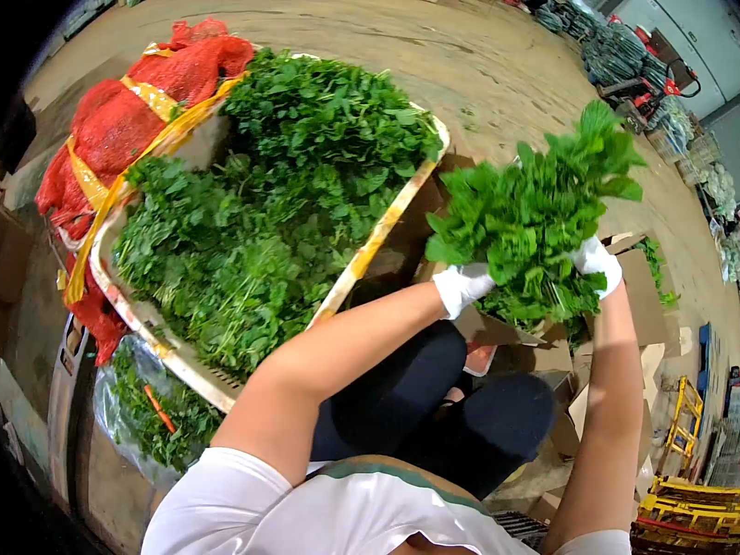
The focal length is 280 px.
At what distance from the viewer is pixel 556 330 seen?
0.590 m

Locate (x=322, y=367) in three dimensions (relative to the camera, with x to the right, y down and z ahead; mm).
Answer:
(-47, 85, 260)

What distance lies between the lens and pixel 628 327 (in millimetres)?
226

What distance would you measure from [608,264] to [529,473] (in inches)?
34.02

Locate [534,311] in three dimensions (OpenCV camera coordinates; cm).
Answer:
(20.7, 4.2, 31.4)

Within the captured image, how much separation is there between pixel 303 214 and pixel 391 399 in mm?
384

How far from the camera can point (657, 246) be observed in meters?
0.422

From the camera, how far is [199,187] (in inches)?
16.05

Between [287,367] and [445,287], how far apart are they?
0.603 ft

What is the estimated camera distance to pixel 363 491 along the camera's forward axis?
0.557 feet

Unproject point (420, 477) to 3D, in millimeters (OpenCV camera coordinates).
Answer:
(41, 183, 210)

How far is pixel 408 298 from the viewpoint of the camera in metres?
0.297

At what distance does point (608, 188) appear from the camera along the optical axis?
0.645ft

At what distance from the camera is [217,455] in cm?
14.3

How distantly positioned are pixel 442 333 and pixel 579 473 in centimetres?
24.8

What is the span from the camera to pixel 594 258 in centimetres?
24.8
